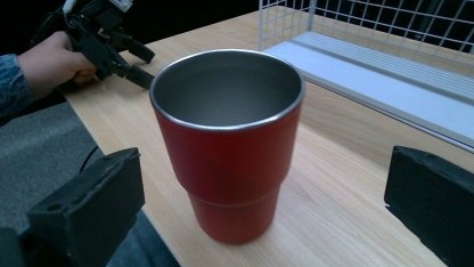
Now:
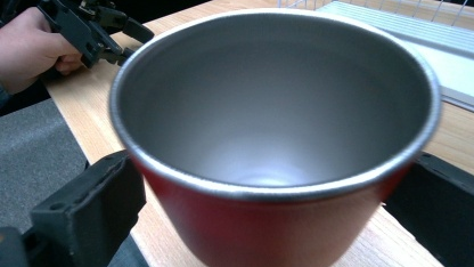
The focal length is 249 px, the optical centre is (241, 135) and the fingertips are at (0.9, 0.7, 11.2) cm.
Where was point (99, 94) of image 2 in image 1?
[109, 101]
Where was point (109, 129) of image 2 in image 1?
[119, 129]
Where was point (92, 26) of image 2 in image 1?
[108, 48]
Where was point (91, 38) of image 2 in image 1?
[107, 57]
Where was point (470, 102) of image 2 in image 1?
[387, 109]
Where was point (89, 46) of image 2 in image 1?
[105, 63]
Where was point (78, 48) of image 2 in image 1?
[95, 64]
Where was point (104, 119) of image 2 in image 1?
[114, 121]
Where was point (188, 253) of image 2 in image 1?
[181, 215]
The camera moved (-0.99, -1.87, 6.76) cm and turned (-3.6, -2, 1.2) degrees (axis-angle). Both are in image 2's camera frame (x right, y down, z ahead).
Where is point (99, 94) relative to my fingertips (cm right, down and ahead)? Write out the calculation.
Match in image 1: (109, 101)
Lens distortion: small
With the camera's turn undone = (109, 101) rotated by (3.6, 2, -1.2) degrees = (118, 88)
Shift in x = 118 − 99 = 19 px
Pixels from centre = 118 − 241 = -123 px
Depth = (focal length × move right − pixels from centre × move ahead) / shift = (249 × (-0.99) − (-123) × 6.76) / 19 = (-246.51 − (-831.48)) / 19 = 584.97 / 19 = 30.8 cm
Right of the camera ≈ -17.7 cm
Down from the camera ≈ -5.2 cm
From the fingertips = (right, down, depth) − fingertips = (-17.7, -5.2, 30.8) − (0.9, 0.7, 11.2) = (-18.6, -5.9, 19.6) cm
Would closing now pinch that exact spot? no
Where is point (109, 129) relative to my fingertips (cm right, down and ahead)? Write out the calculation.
Match in image 1: (119, 129)
Lens distortion: small
With the camera's turn undone = (119, 129) rotated by (3.6, 2, -1.2) degrees = (129, 116)
Shift in x = 129 − 109 = 20 px
Pixels from centre = 129 − 241 = -112 px
Depth = (focal length × move right − pixels from centre × move ahead) / shift = (249 × (-0.99) − (-112) × 6.76) / 20 = (-246.51 − (-757.12)) / 20 = 510.61 / 20 = 25.5 cm
Right of the camera = (x − centre x) × depth / focal length = (109 − 241) × 25.5 / 249 = -13.5 cm
Down from the camera = (y − centre y) × depth / focal length = (129 − 135) × 25.5 / 249 = -0.6 cm
From the fingertips = (right, down, depth) − fingertips = (-13.5, -0.6, 25.5) − (0.9, 0.7, 11.2) = (-14.4, -1.3, 14.3) cm
Would closing now pinch that exact spot? no
